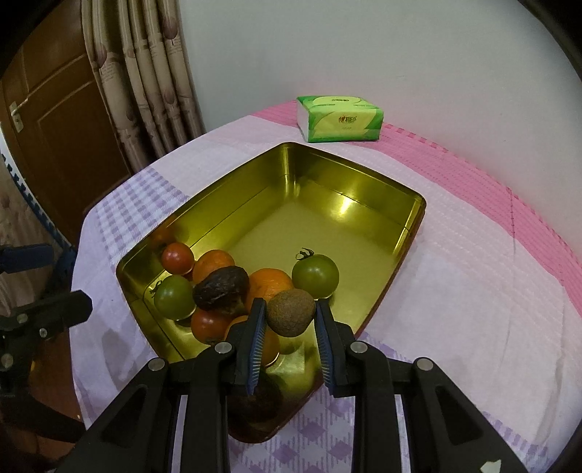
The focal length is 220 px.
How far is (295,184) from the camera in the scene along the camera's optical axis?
0.27 metres

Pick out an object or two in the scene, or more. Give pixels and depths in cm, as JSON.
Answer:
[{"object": "red tomato", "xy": [177, 257], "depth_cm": 18.1}, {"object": "brown kiwi", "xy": [291, 313], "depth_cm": 10.5}, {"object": "dark wrinkled fruit", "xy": [220, 289], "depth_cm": 12.9}, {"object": "gold tin tray", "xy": [363, 175], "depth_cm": 21.0}, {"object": "green tissue pack", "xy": [340, 118], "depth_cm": 30.6}]

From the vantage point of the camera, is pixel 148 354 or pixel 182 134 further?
pixel 182 134

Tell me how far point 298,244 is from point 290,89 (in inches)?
20.66

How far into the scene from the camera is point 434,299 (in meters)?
0.17

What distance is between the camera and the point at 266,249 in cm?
20.9

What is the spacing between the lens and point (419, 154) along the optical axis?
1.040 ft

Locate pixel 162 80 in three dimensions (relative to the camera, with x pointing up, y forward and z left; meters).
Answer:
(0.748, 0.677, 0.567)

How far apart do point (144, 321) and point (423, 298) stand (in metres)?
0.23

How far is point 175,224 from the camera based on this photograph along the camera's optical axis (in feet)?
0.61

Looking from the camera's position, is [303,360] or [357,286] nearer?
[303,360]

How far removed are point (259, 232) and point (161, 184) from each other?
20.4 cm

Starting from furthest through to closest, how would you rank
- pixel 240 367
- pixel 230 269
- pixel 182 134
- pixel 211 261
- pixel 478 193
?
pixel 182 134 → pixel 478 193 → pixel 211 261 → pixel 230 269 → pixel 240 367

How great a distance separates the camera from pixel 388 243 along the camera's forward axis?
0.672ft

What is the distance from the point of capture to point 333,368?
0.234 ft

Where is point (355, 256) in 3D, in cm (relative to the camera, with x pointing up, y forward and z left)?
(-0.9, 19.8, -6.0)

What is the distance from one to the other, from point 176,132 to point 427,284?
1149 millimetres

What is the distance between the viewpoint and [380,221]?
0.726 feet
